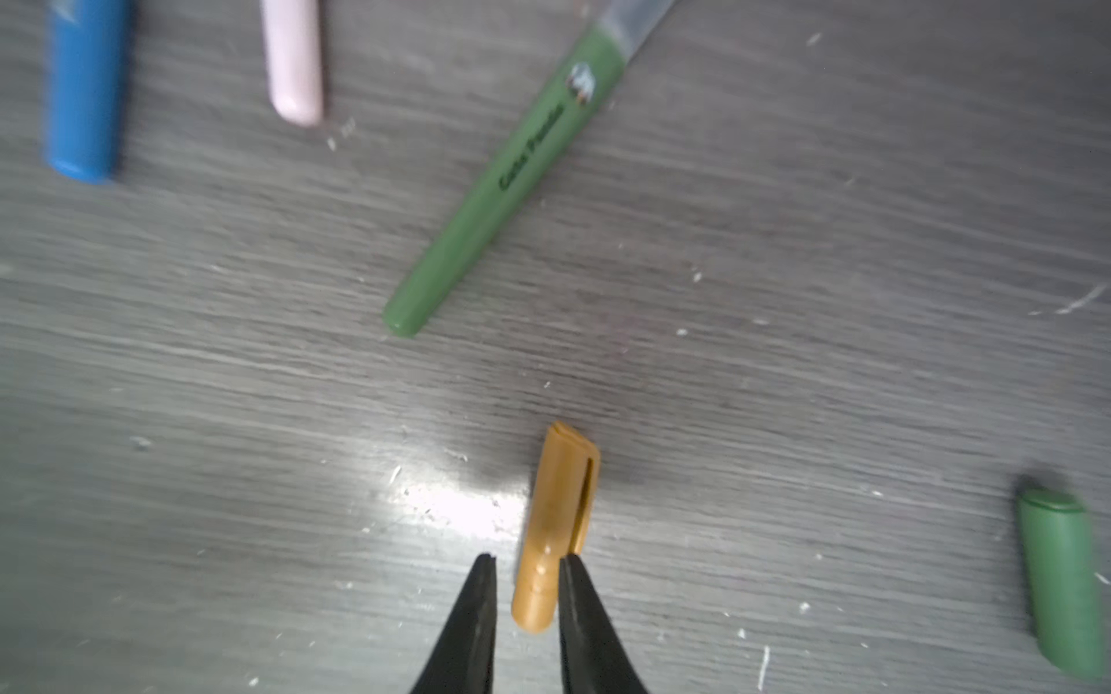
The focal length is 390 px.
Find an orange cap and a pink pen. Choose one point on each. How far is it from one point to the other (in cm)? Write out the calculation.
Orange cap: pixel (561, 495), depth ≈ 10.5 cm
Pink pen: pixel (298, 97), depth ≈ 9.2 cm
Offset in the image plane ≈ 11.1 cm
Depth offset = 10.5 - 9.2 = 1.3 cm
Straight-line distance = √(offset in the image plane² + depth offset²) = √(11.1² + 1.3²) = 11.2 cm
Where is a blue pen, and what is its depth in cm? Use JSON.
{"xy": [90, 25], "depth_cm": 8.9}
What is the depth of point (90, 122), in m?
0.093
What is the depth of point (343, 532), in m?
0.121
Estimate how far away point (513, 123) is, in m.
0.097
